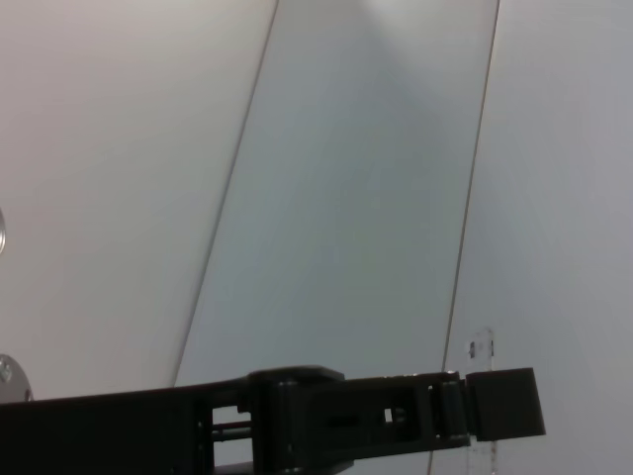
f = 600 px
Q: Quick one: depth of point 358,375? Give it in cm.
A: 59.8
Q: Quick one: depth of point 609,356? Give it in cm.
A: 44.5
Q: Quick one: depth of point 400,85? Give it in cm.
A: 71.2
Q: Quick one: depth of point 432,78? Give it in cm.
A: 68.0
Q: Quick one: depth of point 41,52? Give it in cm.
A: 73.4
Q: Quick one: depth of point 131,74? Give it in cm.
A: 80.0
